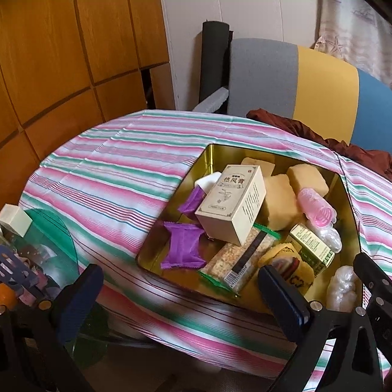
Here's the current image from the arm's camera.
Q: How far is pixel (x=37, y=240) from where the picture was taken?
A) 0.425 meters
B) 0.270 meters
A: B)
Q: How far is the cream box @ (x=231, y=203) from where the picture was taken?
A) 0.364 meters
B) 0.204 meters
A: B)
Q: How far is the snack bar @ (x=241, y=259) from where the picture was taken?
A) 0.203 meters
B) 0.541 meters
C) 0.332 meters
A: A)
Q: How far is pixel (x=44, y=247) from where the picture was taken?
A) 0.155 meters
B) 0.257 meters
A: B)
Q: How far is pixel (x=251, y=219) from where the picture was taken?
A) 0.376 meters
B) 0.223 meters
A: B)
Q: How far is pixel (x=142, y=329) from where the picture was taken?
A) 1.147 meters
B) 0.175 meters
C) 0.328 meters
D) 0.613 meters
A: B)
